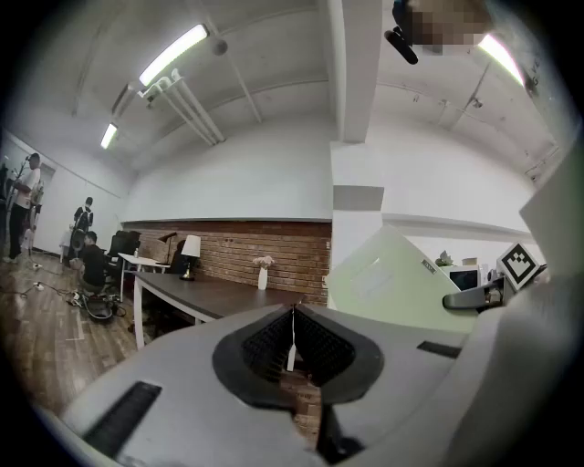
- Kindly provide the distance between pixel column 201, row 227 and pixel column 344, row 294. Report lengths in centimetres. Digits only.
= 195
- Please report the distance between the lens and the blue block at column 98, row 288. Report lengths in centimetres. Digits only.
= blue block not visible
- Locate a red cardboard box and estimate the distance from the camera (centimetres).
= not in view
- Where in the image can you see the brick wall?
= column 247, row 256
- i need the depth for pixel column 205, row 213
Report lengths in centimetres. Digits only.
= 154
